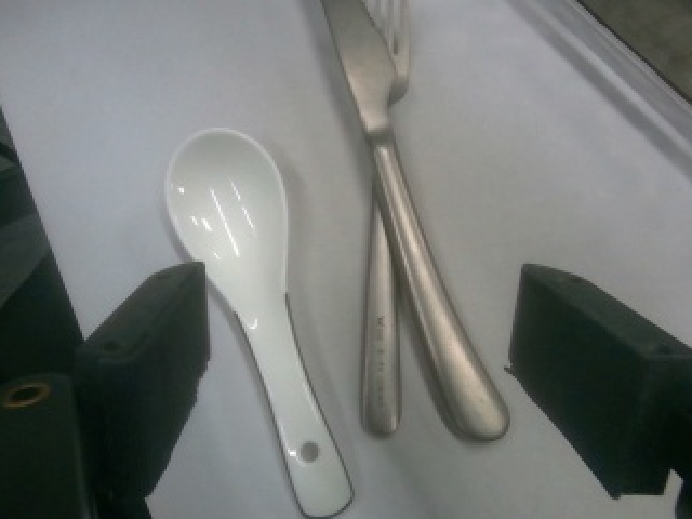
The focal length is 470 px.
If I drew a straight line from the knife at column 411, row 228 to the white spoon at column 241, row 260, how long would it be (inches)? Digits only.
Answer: 2.5
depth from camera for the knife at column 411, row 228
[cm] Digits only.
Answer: 17.4
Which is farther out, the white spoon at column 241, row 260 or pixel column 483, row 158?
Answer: pixel column 483, row 158
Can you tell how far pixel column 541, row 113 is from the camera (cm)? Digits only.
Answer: 20.0
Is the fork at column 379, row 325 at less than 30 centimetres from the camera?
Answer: yes
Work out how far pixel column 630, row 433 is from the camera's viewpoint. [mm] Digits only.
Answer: 70
